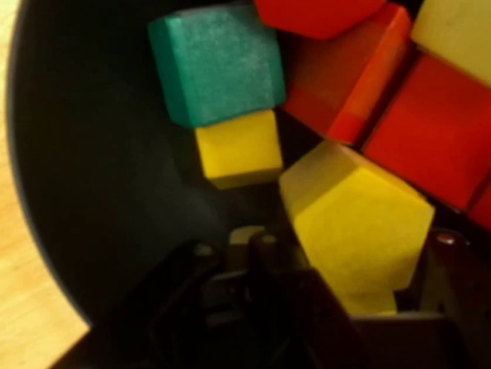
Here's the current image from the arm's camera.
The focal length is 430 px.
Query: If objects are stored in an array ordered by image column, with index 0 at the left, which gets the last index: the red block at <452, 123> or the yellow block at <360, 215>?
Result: the red block
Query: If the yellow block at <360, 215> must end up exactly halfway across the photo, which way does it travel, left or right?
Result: left
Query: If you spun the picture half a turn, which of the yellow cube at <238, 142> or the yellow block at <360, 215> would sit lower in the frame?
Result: the yellow cube
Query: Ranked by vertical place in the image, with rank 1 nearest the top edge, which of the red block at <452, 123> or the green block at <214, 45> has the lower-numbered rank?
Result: the green block
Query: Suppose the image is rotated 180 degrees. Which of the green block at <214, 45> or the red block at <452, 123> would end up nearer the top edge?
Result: the red block
